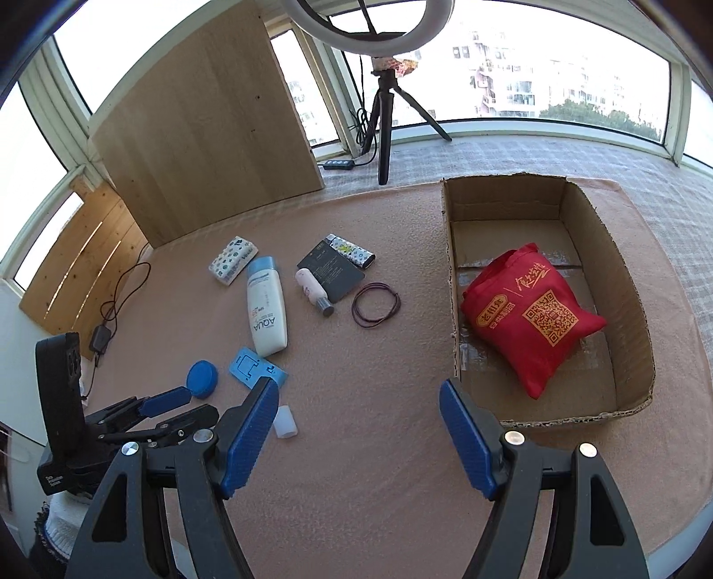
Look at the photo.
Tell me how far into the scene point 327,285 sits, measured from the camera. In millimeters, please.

Approx. 323 millimeters

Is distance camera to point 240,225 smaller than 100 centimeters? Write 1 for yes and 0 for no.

1

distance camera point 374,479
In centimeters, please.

Approx. 19.7 centimeters

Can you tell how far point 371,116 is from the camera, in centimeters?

Approx. 39.7 centimeters

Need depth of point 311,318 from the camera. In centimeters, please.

Approx. 30.8 centimeters

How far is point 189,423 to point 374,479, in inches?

Approx. 6.2 inches

